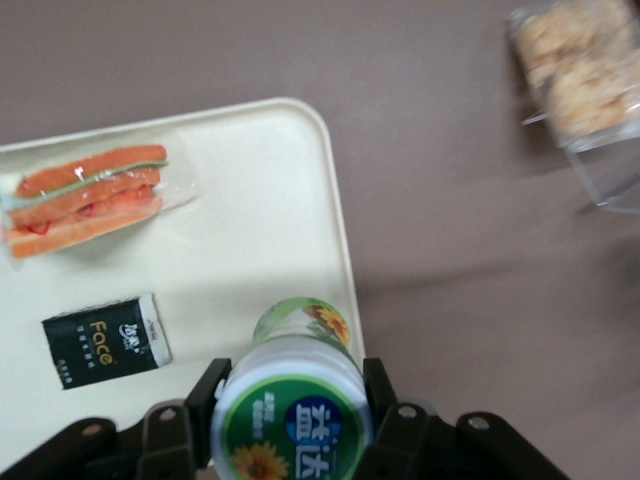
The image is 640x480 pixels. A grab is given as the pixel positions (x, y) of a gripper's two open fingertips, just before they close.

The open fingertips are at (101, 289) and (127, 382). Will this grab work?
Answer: Yes

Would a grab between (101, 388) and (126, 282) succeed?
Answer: Yes

